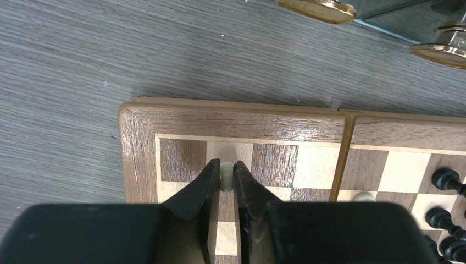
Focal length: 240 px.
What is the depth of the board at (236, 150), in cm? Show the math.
Real span ≈ 14.2 cm
Edge pixels: (121, 150), (340, 150)
Span in the image = 340 - 121 = 219 px
Distance from the camera = focal length * real span / span in the image = 240 * 14.2 / 219 = 15.6 cm
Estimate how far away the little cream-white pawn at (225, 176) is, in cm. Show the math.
Real span ≈ 1.9 cm
Edge pixels: (225, 191), (227, 161)
Span in the image = sqrt((227 - 225)^2 + (191 - 161)^2) = 30 px
Distance from the camera = focal length * real span / span in the image = 240 * 1.9 / 30 = 15.2 cm
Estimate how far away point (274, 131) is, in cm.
15.0
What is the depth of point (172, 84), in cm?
16.7
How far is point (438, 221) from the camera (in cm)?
16.7
